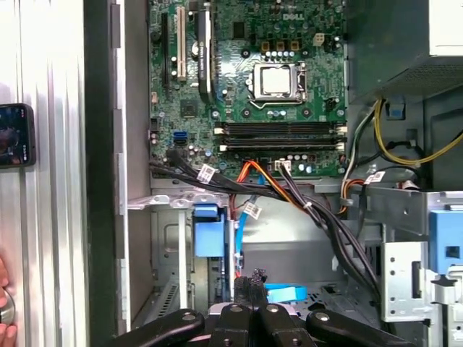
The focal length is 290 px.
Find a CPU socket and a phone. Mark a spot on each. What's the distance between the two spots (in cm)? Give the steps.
CPU socket: at (275, 83), depth ≈ 35.2 cm
Phone: at (17, 116), depth ≈ 35.4 cm
Offset in the image plane ≈ 32.6 cm
Depth offset = 35.4 - 35.2 = 0.2 cm
Total distance = √(offset in the image plane² + depth offset²) = √(32.6² + 0.2²) = 32.6 cm
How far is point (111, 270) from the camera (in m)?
0.199
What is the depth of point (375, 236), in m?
0.364
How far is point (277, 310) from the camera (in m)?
0.113
